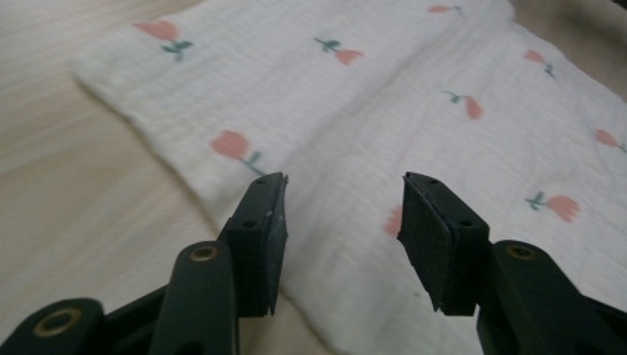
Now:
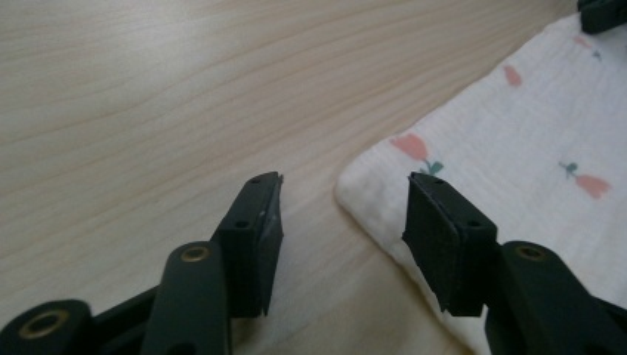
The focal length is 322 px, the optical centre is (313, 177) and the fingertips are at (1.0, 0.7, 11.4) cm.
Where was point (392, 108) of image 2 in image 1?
out of view
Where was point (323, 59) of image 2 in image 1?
out of view
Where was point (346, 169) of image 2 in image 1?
[78, 47]
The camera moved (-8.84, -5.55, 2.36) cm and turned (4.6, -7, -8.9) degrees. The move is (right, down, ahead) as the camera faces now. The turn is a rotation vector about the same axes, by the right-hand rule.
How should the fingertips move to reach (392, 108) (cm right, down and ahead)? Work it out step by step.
Same point in image 1: out of view, so can't triangulate
Depth by eye ≈ 15.5 cm
Right of the camera = (x − centre x) × depth ÷ focal length = (392 − 313) × 15.5 ÷ 322 = 3.8 cm
Down from the camera = (y − centre y) × depth ÷ focal length = (108 − 177) × 15.5 ÷ 322 = -3.3 cm
From the fingertips = (right, down, depth) − fingertips = (3.8, -3.3, 15.5) − (1.0, 0.7, 11.4) = (2.8, -4.0, 4.1) cm
Would closing now pinch that exact spot? no
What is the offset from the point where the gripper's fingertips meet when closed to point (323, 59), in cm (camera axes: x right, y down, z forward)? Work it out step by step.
Same point in image 1: out of view, so can't triangulate
Depth by eye ≈ 16.0 cm
Right of the camera = (x − centre x) × depth ÷ focal length = (323 − 313) × 16.0 ÷ 322 = 0.5 cm
Down from the camera = (y − centre y) × depth ÷ focal length = (59 − 177) × 16.0 ÷ 322 = -5.9 cm
From the fingertips = (right, down, depth) − fingertips = (0.5, -5.9, 16.0) − (1.0, 0.7, 11.4) = (-0.5, -6.6, 4.6) cm
Would closing now pinch that exact spot? no
